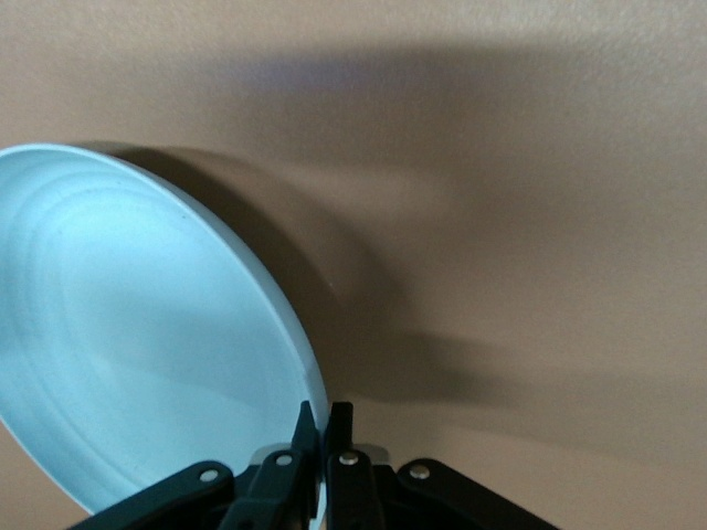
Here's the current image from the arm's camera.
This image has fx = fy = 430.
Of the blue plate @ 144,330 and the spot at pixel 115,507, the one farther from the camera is the blue plate @ 144,330.
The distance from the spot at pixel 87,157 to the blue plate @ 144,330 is 7.6 cm.
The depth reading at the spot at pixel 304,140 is 14.2 cm.
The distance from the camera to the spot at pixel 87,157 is 15.2 cm.
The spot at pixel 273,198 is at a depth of 15.4 cm.
